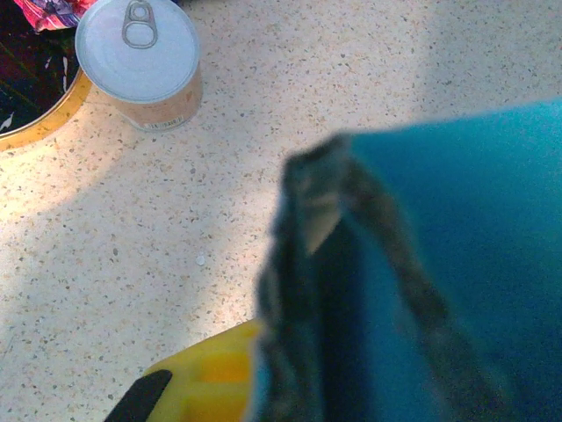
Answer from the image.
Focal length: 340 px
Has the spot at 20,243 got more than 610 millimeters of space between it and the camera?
No.
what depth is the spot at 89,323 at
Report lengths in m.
Its depth is about 0.251 meters.
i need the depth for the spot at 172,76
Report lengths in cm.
The spot at 172,76 sits about 22.0 centimeters away.
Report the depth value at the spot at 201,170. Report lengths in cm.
Estimated at 27.7 centimeters.
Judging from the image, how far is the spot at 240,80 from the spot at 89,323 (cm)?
About 22.6 centimeters apart.
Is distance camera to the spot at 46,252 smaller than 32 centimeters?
Yes.
